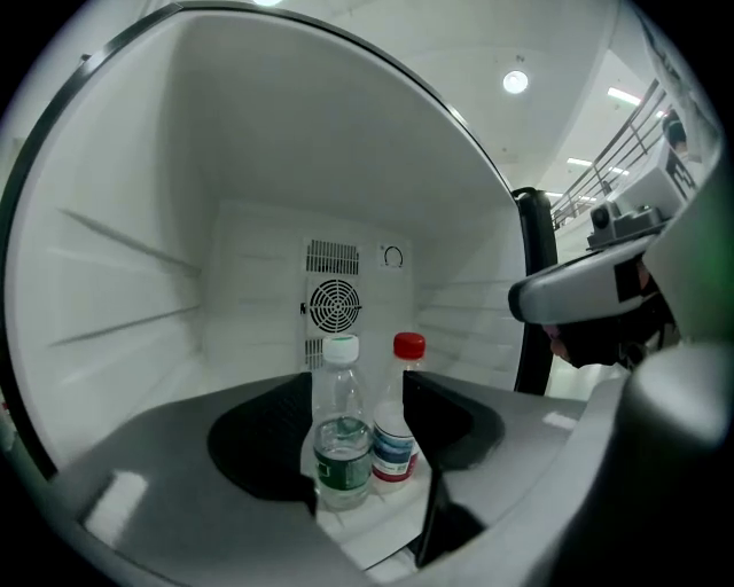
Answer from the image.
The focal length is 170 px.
Check if the blue label at <398, 435> is closer to camera than the round fan grille at <335, 306>. Reply YES or NO. YES
Which one is less deep in the scene, the surface at <461, 281> or the surface at <396, 380>? surface at <396, 380>
Give me the range from the camera to the surface at <256, 302>. In mm, please. 203
The surface at <312, 258> or the surface at <461, 200>, which one's closer? surface at <461, 200>
Measure the surface at <396, 380> to the round fan grille at <335, 306>, straight line. In mm, please. 133
Need depth of the surface at <223, 376> from the camera. In mm, please. 174
How far back from the lens is the surface at <272, 361>, in mm? 212
The blue label at <398, 435> is how far from the surface at <461, 281>, in mm? 241
